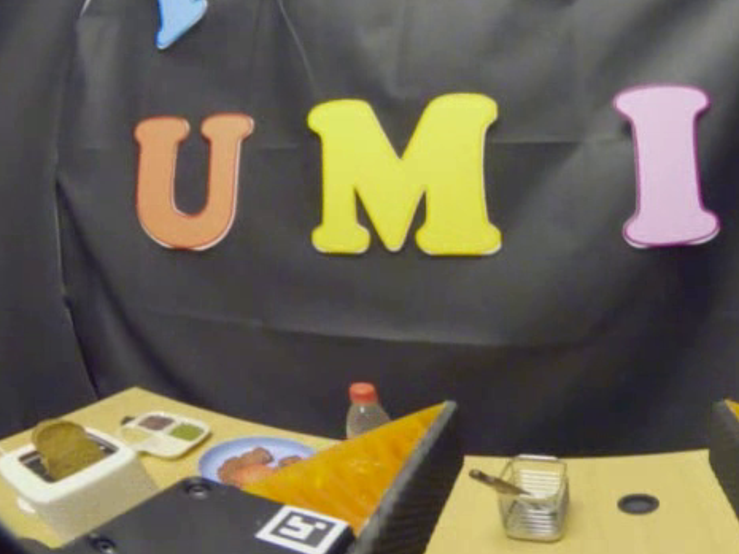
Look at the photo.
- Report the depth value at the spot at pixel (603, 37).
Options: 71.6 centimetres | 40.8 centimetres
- 71.6 centimetres
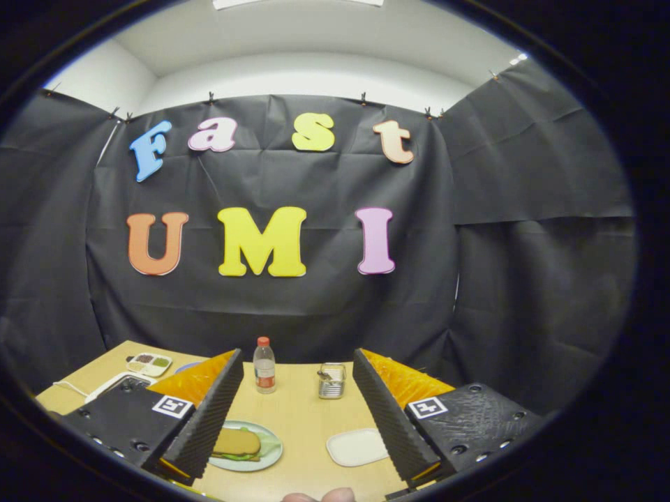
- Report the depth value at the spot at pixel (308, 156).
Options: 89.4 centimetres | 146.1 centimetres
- 89.4 centimetres
